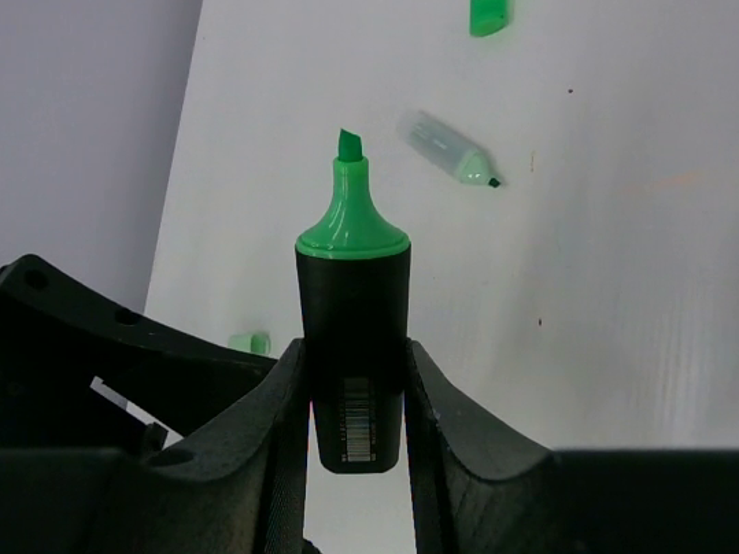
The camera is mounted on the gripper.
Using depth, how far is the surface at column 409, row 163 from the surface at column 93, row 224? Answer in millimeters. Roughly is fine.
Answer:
487 mm
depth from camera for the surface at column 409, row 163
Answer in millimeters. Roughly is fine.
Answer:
397 mm
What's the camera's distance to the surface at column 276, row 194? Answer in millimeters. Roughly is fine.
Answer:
512 mm
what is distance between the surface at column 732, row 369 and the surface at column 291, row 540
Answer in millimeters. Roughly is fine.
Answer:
229 mm
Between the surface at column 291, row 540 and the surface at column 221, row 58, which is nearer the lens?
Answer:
the surface at column 291, row 540
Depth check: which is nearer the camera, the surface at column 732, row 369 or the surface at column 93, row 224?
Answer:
the surface at column 732, row 369
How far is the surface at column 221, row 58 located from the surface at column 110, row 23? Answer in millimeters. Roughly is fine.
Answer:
174 mm
